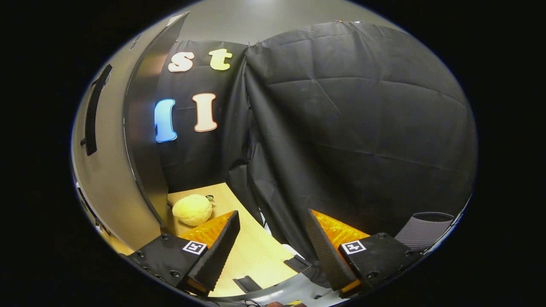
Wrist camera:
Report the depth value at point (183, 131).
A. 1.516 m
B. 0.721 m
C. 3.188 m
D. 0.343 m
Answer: B. 0.721 m
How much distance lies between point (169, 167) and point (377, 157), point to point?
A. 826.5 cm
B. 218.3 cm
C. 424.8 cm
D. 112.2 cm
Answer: D. 112.2 cm
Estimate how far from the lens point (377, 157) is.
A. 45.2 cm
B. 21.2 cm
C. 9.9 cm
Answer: A. 45.2 cm
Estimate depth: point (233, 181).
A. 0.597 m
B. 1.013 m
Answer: B. 1.013 m
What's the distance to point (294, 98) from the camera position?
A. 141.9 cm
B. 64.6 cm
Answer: B. 64.6 cm
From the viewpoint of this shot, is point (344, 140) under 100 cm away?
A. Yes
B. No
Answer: A. Yes
